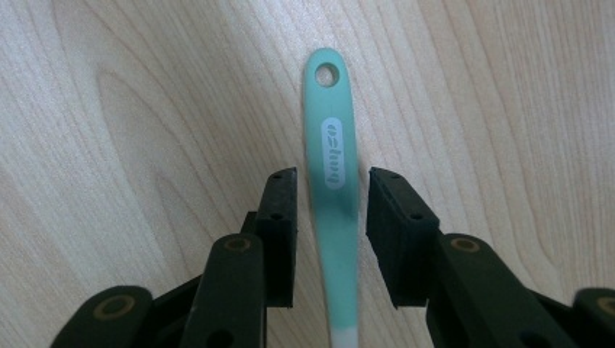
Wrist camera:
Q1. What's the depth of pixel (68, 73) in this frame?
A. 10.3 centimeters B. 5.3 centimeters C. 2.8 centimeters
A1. A

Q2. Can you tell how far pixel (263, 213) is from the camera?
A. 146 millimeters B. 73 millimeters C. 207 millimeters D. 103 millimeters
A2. B

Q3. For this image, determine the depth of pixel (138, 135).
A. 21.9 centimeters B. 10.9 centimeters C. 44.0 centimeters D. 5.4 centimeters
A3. B

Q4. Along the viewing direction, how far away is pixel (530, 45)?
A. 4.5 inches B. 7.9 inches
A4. A

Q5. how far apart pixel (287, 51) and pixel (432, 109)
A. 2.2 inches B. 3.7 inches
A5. A

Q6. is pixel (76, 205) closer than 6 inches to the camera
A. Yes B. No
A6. A

